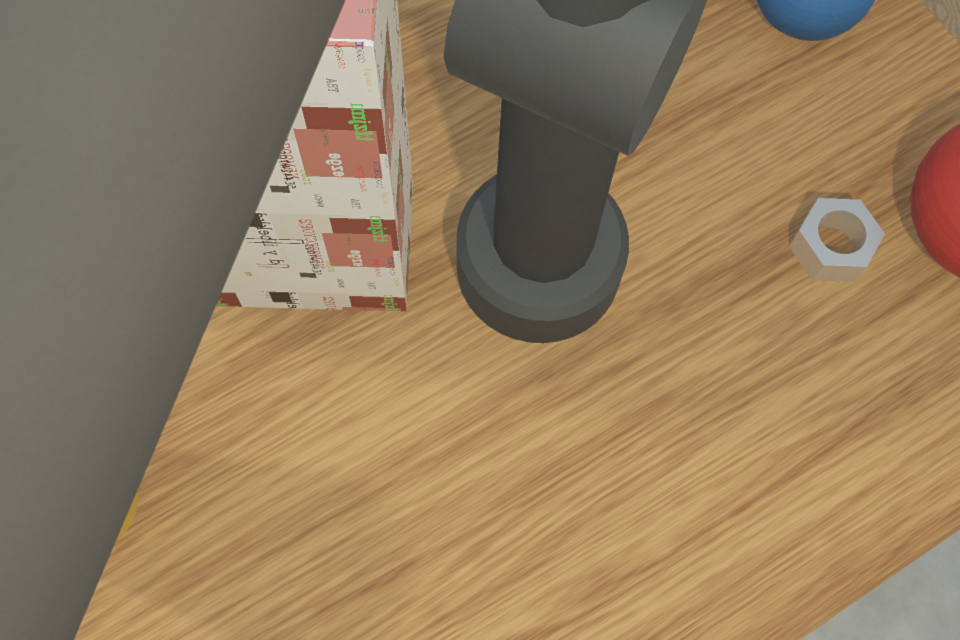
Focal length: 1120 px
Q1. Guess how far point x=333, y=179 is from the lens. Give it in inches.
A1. ~14.6 inches.

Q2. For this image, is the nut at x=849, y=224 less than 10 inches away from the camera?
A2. No.

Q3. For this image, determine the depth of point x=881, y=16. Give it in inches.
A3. ~21.4 inches.

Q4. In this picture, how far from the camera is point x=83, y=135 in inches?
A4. ~3.4 inches.

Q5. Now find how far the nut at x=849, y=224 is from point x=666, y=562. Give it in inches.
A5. ~6.7 inches.

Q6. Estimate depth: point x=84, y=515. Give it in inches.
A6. ~4.0 inches.

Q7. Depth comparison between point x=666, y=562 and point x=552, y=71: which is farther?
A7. Point x=666, y=562.

